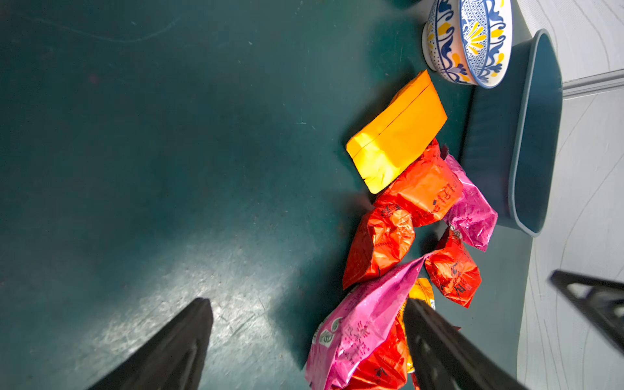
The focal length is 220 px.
the pink packet at pixel (471,217) sideways distance from gripper: right by 18 cm
the pink packet at pixel (471,217) range from camera: 24 cm
axial distance tip to the red tea bag at pixel (384,234): 8 cm
lateral gap to the red tea bag at pixel (384,234): right by 6 cm
